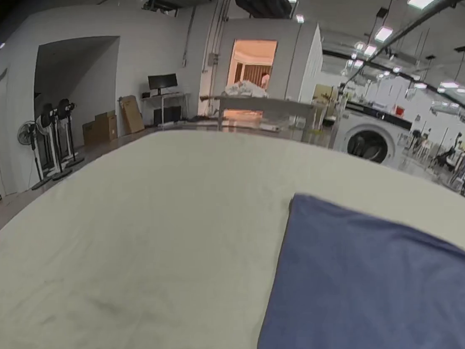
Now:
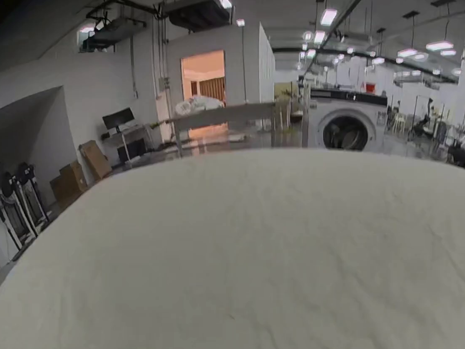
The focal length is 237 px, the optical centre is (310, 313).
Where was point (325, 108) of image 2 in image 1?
[356, 120]
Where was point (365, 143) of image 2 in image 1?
[383, 159]
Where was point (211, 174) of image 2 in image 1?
[258, 150]
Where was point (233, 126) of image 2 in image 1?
[268, 116]
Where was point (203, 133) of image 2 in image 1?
[237, 115]
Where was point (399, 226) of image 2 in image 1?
[382, 207]
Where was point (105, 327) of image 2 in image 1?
[187, 207]
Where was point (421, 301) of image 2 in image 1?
[381, 239]
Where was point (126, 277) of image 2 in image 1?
[202, 189]
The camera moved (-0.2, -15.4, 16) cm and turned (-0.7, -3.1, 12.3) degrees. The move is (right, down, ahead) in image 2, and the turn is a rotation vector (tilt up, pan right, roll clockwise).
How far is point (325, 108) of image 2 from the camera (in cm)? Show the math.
Match in image 1: (356, 120)
Lens distortion: too large to triangulate
Depth by eye ≈ 128.0 cm
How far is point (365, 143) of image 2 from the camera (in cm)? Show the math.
Match in image 1: (383, 159)
Lens distortion: too large to triangulate
Depth by eye ≈ 152.7 cm
